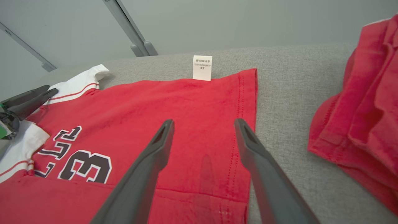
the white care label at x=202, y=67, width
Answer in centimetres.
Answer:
2.3
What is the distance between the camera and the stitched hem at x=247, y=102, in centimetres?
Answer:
15.7
